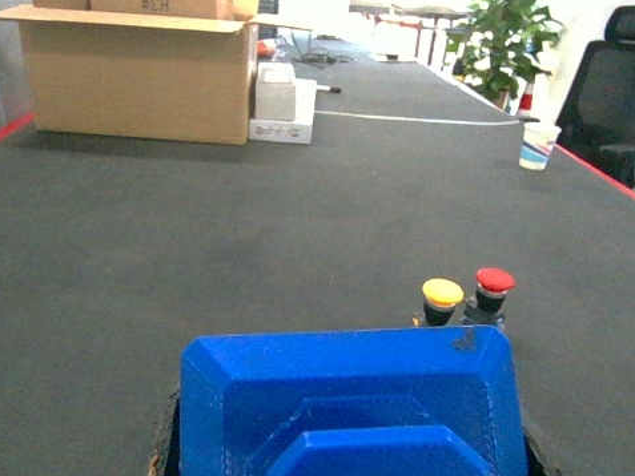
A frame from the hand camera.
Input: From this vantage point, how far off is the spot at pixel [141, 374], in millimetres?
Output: 502 mm.
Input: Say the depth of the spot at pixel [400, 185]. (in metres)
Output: 1.040 m.
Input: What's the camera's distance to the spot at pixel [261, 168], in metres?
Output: 1.061 m.
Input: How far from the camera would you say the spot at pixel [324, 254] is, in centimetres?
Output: 75.7 cm.
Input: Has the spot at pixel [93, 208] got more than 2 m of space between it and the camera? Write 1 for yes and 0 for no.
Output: 0
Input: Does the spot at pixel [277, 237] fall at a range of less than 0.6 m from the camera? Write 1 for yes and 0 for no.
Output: 0
